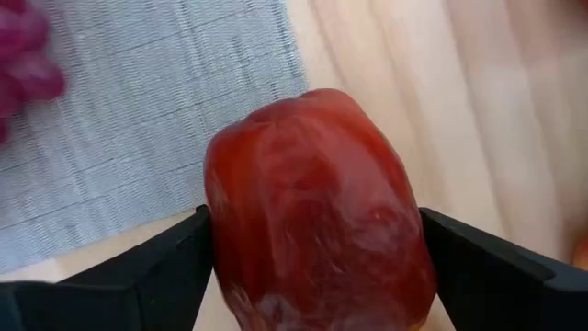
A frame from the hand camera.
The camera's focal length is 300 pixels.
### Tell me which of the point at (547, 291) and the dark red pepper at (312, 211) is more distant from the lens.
The dark red pepper at (312, 211)

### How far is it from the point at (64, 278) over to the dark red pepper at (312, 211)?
0.137 meters

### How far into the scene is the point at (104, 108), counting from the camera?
0.133 meters

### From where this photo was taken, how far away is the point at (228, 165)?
0.088 meters

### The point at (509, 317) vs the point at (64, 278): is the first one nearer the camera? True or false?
True

